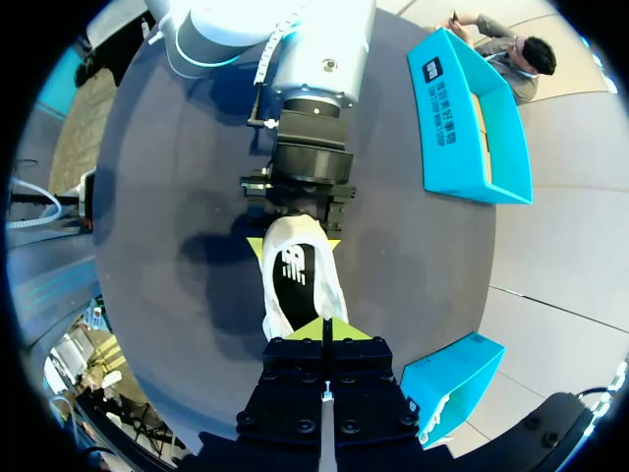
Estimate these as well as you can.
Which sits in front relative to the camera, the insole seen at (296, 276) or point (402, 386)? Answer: The insole seen at (296, 276)
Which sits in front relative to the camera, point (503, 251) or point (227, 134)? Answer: Point (227, 134)
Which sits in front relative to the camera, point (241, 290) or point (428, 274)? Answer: Point (241, 290)
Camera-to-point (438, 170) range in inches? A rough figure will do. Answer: 13 inches
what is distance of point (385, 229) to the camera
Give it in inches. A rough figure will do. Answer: 14 inches
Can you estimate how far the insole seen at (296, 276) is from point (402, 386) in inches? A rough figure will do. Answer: 17 inches
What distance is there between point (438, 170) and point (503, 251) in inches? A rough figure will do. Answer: 23 inches
